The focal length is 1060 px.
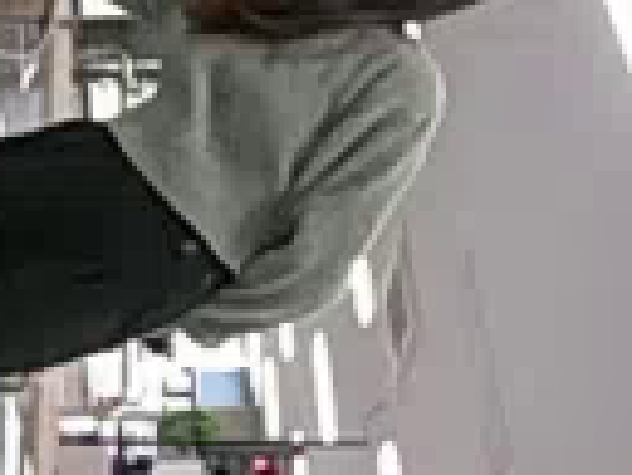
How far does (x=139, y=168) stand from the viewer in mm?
1310

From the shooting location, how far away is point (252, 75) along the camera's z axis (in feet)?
4.405

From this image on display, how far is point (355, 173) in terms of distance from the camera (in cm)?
134.6

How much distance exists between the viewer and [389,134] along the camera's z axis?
4.444 ft

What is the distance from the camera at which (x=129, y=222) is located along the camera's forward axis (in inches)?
50.80
